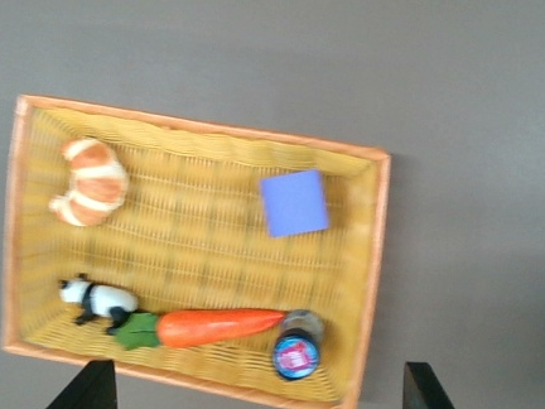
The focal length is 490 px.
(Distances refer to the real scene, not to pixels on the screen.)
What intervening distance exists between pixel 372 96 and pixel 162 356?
1.231 ft

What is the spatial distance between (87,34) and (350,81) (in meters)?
0.309

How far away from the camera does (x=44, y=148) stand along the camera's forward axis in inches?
21.80

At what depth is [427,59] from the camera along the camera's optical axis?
530mm

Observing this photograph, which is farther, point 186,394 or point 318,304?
point 186,394

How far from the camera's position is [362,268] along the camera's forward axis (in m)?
0.500

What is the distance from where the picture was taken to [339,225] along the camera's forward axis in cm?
54.7

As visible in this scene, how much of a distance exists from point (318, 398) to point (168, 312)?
0.665 feet

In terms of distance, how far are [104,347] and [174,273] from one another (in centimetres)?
11.3

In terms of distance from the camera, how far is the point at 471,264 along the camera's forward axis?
21.39 inches

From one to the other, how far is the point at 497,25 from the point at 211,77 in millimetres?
320

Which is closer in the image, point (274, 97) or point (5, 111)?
point (274, 97)

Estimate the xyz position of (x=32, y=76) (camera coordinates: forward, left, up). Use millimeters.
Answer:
(587, 284, 152)

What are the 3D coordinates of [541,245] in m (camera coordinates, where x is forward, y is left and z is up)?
(0.532, -0.301, -0.046)

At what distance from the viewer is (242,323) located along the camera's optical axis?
21.69 inches

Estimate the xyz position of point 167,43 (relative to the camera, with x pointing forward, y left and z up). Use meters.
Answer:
(0.563, 0.120, 0.184)

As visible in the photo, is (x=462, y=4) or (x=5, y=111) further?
(x=5, y=111)

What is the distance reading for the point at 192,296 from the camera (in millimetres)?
581

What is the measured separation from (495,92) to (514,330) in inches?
10.55

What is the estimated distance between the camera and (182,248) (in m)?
0.578

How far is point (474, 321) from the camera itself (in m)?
0.548
